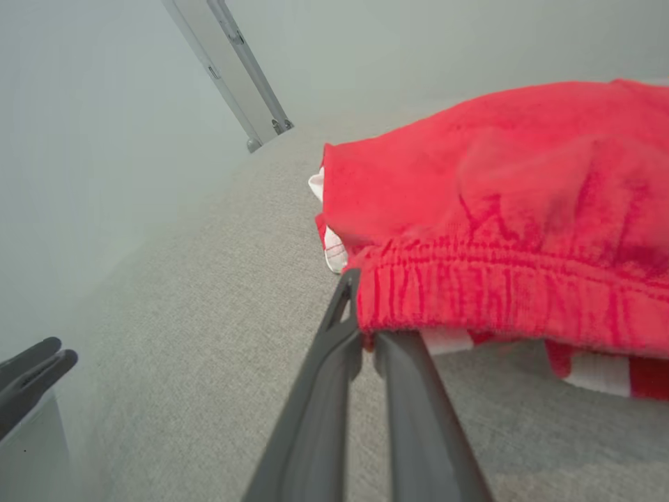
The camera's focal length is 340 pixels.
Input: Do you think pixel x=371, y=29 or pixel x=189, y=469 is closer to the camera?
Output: pixel x=189, y=469
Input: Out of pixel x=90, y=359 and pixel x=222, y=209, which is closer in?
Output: pixel x=90, y=359
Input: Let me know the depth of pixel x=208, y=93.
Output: approximately 96 centimetres
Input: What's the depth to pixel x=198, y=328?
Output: approximately 24 centimetres
